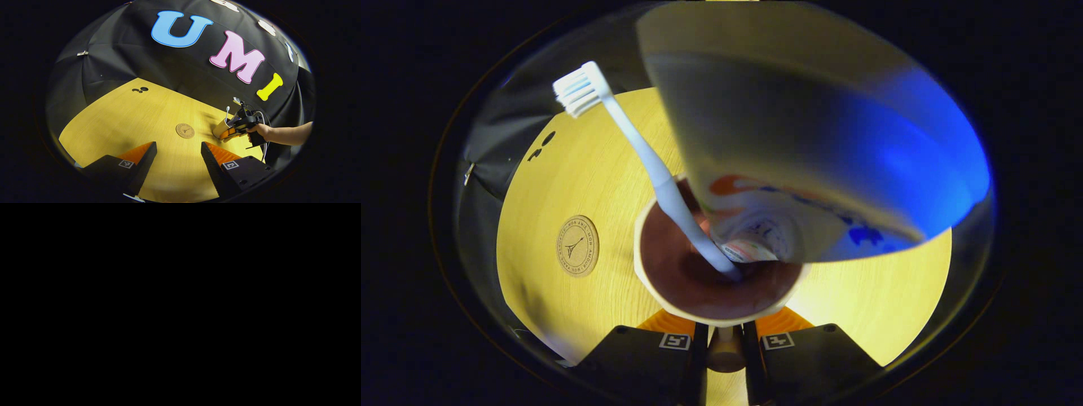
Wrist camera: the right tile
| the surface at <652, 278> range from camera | 2.8in. |
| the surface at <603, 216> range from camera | 7.5in. |
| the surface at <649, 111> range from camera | 9.9in. |
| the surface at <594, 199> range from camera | 7.8in. |
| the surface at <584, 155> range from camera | 9.1in. |
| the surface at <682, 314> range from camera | 2.7in. |
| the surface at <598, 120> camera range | 10.3in. |
